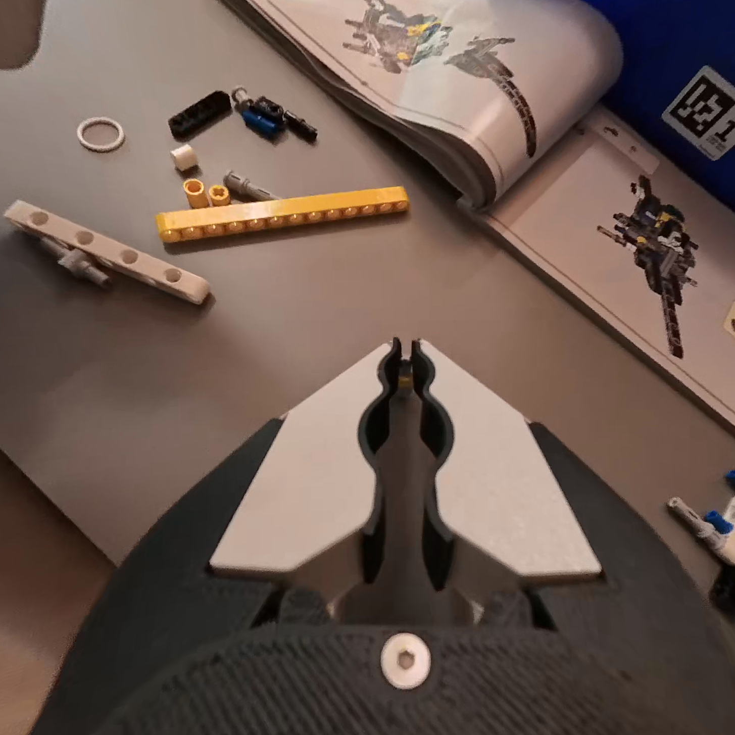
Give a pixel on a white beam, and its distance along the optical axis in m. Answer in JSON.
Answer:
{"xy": [107, 251], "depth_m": 0.156}

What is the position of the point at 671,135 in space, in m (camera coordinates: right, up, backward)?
(0.176, 0.134, -0.222)

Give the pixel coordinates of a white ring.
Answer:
[100, 134]

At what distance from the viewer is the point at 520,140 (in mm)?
178

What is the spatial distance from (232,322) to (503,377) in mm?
112

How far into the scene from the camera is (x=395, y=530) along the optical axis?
0.468ft

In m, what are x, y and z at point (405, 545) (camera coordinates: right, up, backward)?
(0.014, -0.063, -0.141)

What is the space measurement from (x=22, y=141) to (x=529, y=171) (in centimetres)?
22.0

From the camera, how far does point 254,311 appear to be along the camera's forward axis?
164 millimetres

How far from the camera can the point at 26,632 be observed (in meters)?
0.127

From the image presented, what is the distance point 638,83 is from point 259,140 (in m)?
0.209

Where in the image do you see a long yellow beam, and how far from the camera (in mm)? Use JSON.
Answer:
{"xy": [280, 214], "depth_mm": 172}

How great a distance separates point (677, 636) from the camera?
0.166 ft

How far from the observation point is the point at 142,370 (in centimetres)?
15.1

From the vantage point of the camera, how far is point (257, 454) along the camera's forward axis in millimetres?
87

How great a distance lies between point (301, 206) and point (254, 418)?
0.293ft

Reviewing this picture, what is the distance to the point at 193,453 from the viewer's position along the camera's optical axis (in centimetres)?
14.4

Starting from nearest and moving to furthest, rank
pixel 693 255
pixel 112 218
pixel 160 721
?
pixel 160 721, pixel 112 218, pixel 693 255

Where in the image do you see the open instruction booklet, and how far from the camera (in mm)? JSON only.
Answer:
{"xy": [422, 52], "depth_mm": 210}

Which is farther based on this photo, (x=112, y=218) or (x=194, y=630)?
(x=112, y=218)

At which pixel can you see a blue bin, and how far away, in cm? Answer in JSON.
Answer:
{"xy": [710, 52], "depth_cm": 18.7}

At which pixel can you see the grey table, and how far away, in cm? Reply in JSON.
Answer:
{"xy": [290, 314], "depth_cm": 16.6}
